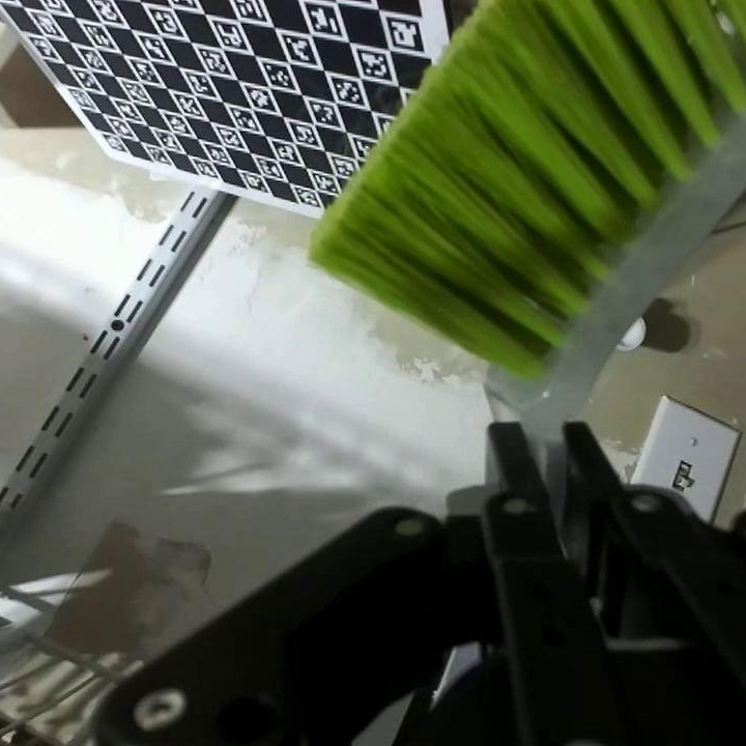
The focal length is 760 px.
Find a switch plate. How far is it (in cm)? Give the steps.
Location: (688, 449)
Edges: (645, 442), (726, 474)
Span in the image = sqrt((726 - 645)^2 + (474 - 442)^2) = 87 px
Physical span ≈ 6.8 cm
Depth = focal length * physical span / span in the image = 760 * 6.8 / 87 = 59.4 cm
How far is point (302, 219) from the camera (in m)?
0.62
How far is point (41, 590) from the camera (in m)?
0.53
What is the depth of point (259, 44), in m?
0.36
